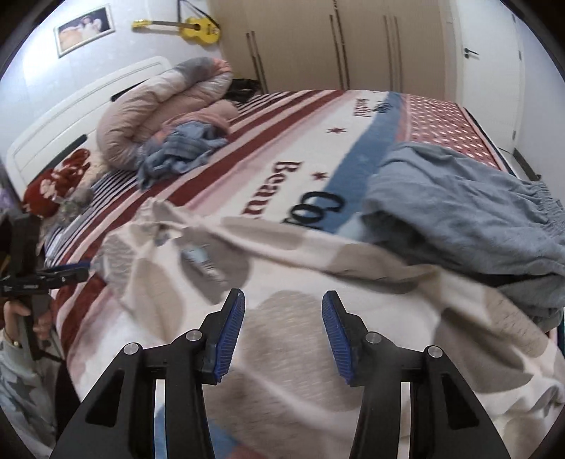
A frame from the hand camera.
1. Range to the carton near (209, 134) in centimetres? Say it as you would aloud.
can't see any carton
2. Find the bed and give the pixel.
(283, 141)
3. distance from camera to the spot at (135, 135) in centimetres? Say it as you would aloud.
fifty-eight centimetres
